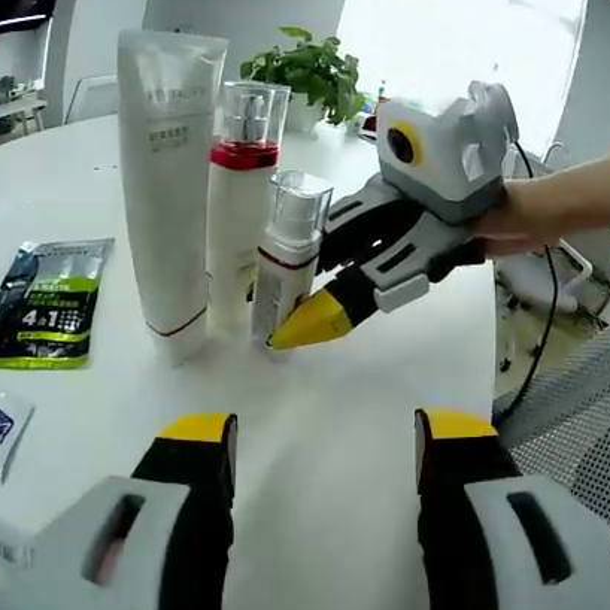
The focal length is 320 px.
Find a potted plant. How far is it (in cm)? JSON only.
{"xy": [312, 73], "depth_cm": 76.3}
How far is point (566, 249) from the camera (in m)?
1.47
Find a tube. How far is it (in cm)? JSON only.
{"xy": [169, 188], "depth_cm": 12.6}
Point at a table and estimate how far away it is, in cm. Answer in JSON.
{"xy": [336, 375], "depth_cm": 21.2}
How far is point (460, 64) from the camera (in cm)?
179.6
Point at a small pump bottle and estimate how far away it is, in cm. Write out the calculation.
Position in the image: (288, 255)
Opposite edges: (260, 252), (317, 263)
Size in pixels = sqrt((317 - 260)^2 + (263 - 252)^2) = 58 px
Actual size ≈ 3.1 cm
Distance from the camera = focal length * actual size / size in pixels = 320 * 3.1 / 58 = 17.1 cm
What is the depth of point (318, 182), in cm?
15.9
